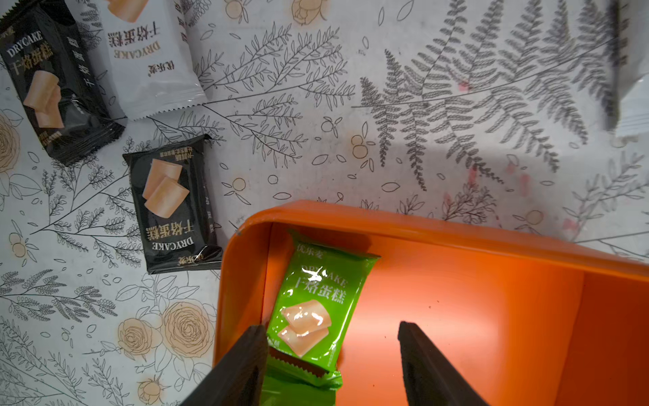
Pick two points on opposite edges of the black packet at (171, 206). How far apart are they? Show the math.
Physical size ~ 4.5 cm
Edges: (136, 211), (209, 202)
Size in pixels = sqrt((209 - 136)**2 + (211 - 202)**2) = 74 px
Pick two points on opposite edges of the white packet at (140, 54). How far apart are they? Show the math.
Physical size ~ 4.5 cm
Edges: (111, 62), (187, 43)
Size in pixels = sqrt((187 - 111)**2 + (62 - 43)**2) = 78 px
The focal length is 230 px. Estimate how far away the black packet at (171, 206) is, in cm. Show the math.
Distance = focal length * physical size / size in pixels = 230 * 4.5 / 74 = 14.0 cm
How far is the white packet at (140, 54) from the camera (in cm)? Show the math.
Distance = focal length * physical size / size in pixels = 230 * 4.5 / 78 = 13.3 cm
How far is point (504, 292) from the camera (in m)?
0.133
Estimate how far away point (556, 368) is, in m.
0.134
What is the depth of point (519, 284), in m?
0.132
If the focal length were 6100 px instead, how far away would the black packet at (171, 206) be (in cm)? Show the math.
Distance = focal length * physical size / size in pixels = 6100 * 4.5 / 74 = 370.9 cm
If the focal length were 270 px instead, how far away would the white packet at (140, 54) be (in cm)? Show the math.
Distance = focal length * physical size / size in pixels = 270 * 4.5 / 78 = 15.6 cm
